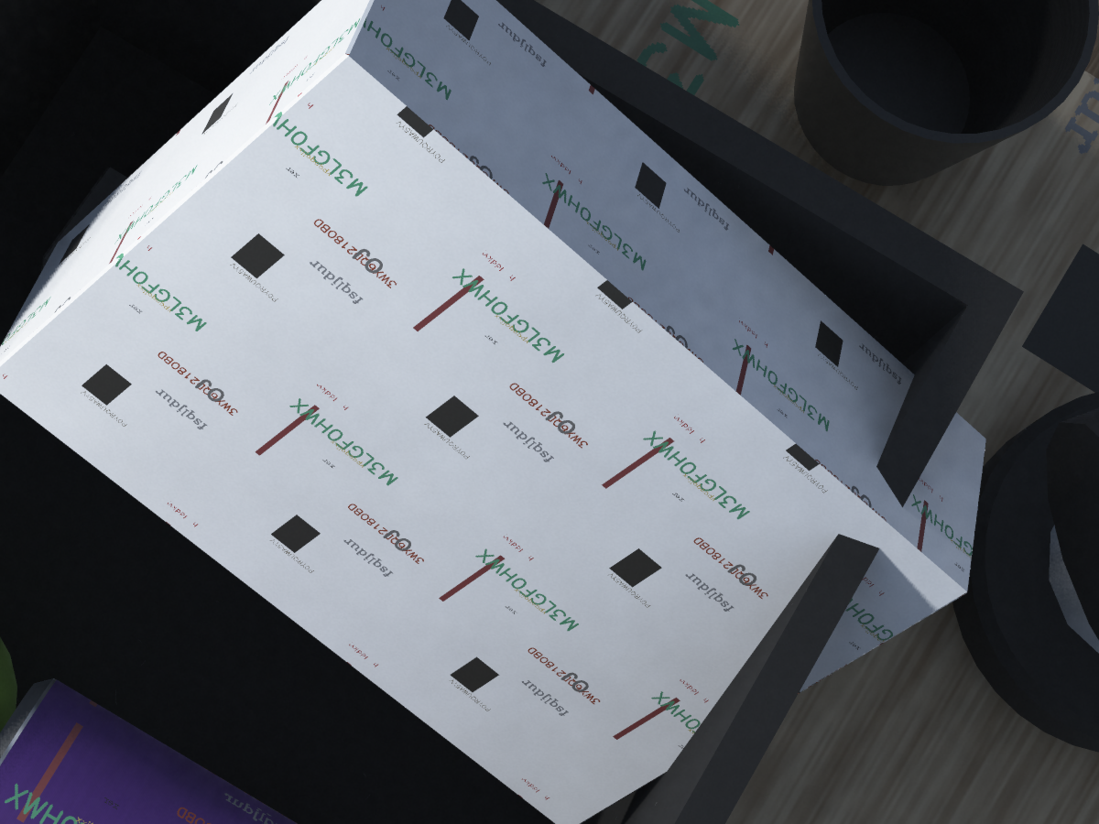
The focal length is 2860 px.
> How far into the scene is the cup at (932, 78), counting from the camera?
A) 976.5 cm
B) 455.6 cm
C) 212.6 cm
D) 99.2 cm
D
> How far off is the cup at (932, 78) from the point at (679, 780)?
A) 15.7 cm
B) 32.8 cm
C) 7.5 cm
B
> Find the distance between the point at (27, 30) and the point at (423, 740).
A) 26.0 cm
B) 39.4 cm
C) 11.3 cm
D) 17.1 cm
A
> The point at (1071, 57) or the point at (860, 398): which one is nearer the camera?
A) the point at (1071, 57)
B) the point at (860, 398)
B
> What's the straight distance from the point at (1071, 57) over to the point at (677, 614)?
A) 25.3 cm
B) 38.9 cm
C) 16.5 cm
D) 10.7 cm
A
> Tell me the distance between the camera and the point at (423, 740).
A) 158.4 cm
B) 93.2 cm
B
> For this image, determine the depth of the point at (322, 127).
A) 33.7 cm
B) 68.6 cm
B
